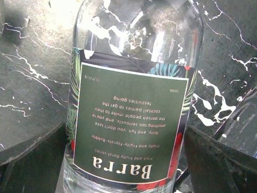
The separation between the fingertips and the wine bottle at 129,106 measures 1.5 inches.
